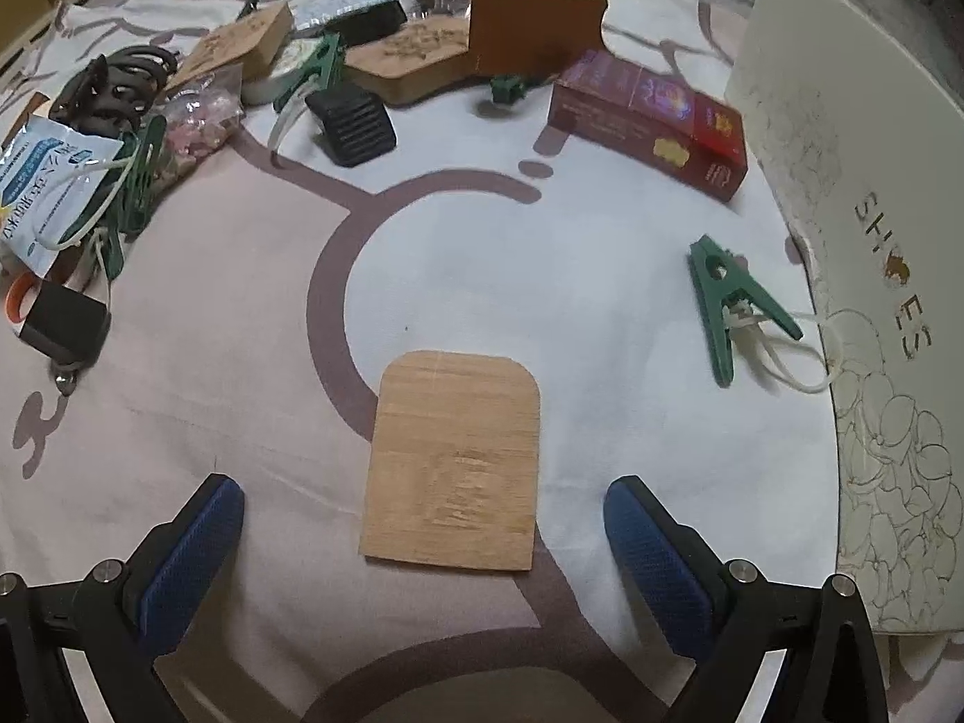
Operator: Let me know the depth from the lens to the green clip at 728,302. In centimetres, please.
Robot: Roughly 11 centimetres.
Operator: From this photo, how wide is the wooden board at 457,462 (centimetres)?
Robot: Roughly 4 centimetres.
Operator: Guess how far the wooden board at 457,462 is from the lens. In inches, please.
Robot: Roughly 4 inches.
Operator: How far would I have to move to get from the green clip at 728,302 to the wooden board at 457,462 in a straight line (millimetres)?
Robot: Roughly 97 millimetres.
